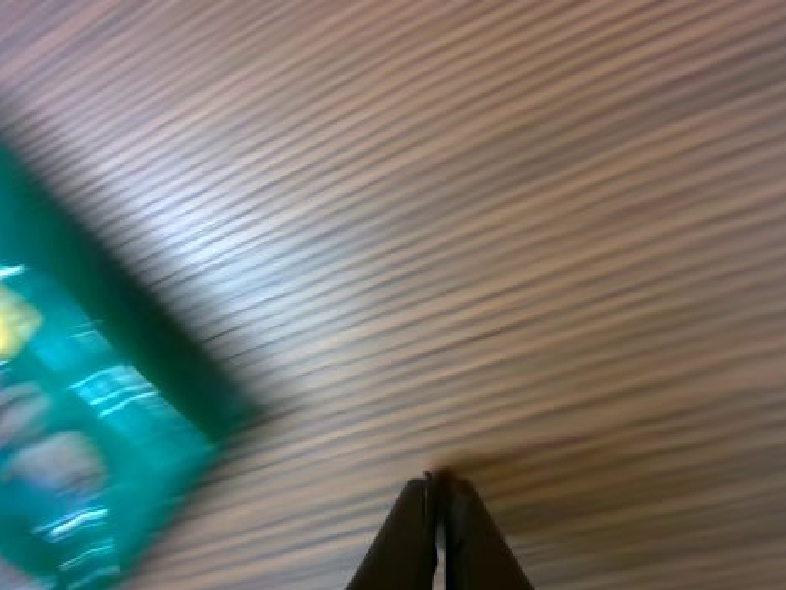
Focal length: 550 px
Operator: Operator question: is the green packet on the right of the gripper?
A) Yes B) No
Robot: B
